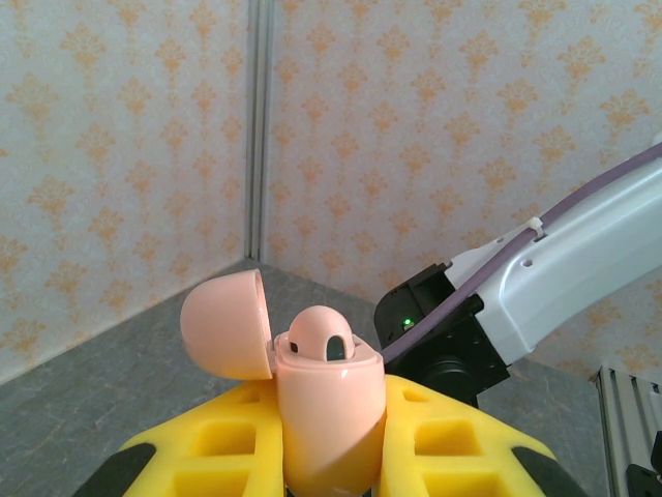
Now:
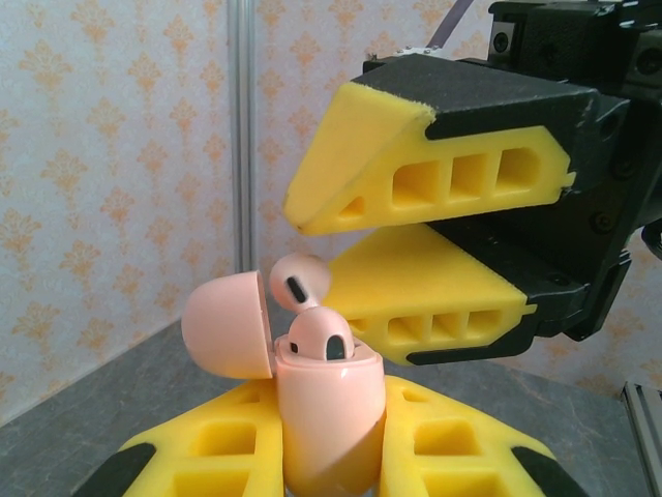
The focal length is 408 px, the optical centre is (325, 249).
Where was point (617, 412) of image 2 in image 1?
[588, 391]
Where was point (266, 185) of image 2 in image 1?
[277, 166]
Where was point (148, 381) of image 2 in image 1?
[162, 338]
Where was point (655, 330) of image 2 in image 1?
[630, 319]
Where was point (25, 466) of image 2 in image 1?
[57, 400]
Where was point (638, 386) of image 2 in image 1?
[612, 371]
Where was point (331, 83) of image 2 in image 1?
[344, 72]
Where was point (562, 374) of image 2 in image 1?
[543, 356]
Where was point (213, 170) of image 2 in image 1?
[229, 149]
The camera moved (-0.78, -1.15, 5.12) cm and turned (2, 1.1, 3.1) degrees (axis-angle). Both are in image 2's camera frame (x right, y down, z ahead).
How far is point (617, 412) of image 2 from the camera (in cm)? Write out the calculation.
Same point in image 1: (588, 391)
Lens distortion: small
Without the rotation = (588, 391) rotated by (-2, -1.1, -3.1) degrees = (588, 391)
Parallax in x = 588 - 617 = -29 px
Pixels from centre = 588 - 325 = 263 px
Depth = (focal length * move right - pixels from centre * move ahead) / parallax = (408 * (-0.78) - 263 * 5.12) / (-29) = (-318.24 - 1346.56) / (-29) = -1664.8 / (-29) = 57.4 cm
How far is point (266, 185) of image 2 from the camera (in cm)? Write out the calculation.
Same point in image 1: (277, 166)
Lens distortion: small
Without the rotation = (277, 166) rotated by (-2, -1.1, -3.1) degrees = (265, 183)
Parallax in y = 183 - 185 = -2 px, too small to triangulate
Depth: about 82.9 cm
